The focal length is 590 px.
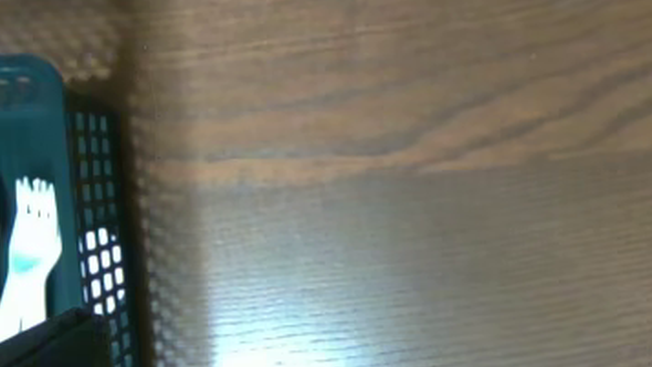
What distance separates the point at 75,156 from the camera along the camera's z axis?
0.978ft

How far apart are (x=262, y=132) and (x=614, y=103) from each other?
0.683 feet

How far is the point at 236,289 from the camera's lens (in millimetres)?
365

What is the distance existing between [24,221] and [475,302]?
0.27 meters

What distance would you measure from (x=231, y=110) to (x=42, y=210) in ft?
0.41

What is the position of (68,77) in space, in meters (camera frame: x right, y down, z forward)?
(-0.155, -0.065, 0.369)

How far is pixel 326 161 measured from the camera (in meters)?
0.35

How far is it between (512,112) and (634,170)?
0.08m

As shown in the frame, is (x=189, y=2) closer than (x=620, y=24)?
No

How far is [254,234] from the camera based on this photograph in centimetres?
36.1

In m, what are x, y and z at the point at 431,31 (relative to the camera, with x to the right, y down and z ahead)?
(0.063, -0.089, 0.340)

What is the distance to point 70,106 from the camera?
0.30m

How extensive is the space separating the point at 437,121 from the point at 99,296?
206 millimetres

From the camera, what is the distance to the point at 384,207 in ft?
1.15

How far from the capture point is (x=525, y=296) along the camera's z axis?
0.34m

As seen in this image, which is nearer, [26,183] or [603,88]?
[603,88]

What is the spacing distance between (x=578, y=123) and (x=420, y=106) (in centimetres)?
9.2

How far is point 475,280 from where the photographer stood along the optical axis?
34.7 cm

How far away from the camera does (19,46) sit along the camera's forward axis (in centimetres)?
37.1

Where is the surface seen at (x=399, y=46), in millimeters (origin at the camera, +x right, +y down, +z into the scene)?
(44, -81, 343)
